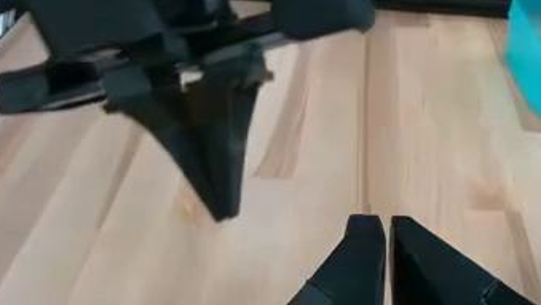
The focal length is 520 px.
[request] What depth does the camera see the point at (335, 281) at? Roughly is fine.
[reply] 7 centimeters
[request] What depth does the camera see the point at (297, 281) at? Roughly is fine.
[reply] 34 centimeters
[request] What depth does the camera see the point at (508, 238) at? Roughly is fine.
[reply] 36 centimeters
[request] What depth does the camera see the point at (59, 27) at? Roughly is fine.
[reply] 20 centimeters
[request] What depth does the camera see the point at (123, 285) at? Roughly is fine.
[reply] 35 centimeters
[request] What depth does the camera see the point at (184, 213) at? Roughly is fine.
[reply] 39 centimeters
